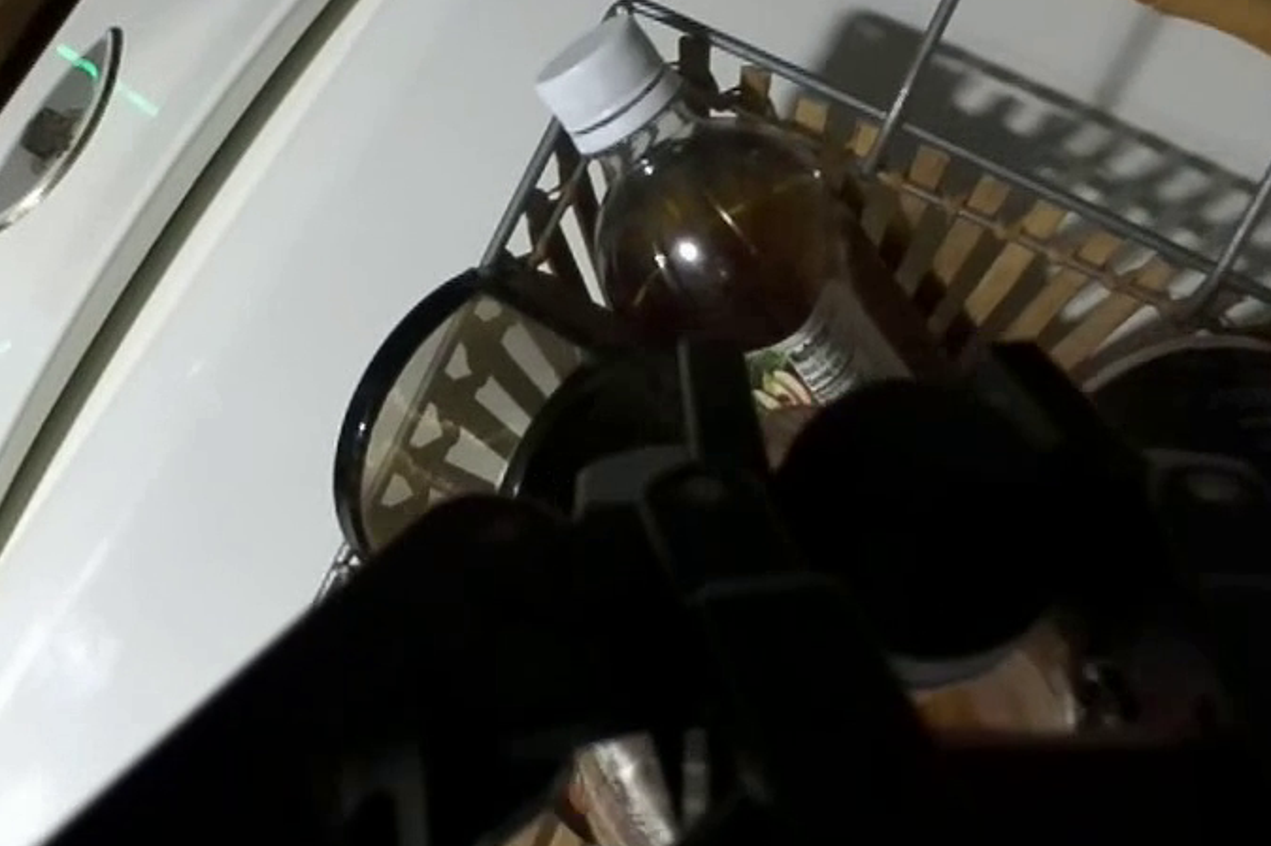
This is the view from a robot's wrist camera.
[INFO] est. distance the bottle at column 728, row 234 to the white cap at column 610, row 83 (centimeters): 5
[INFO] grip width for the white cap at column 610, row 83 (centimeters): 3
[INFO] range to the white cap at column 610, row 83 (centimeters): 33
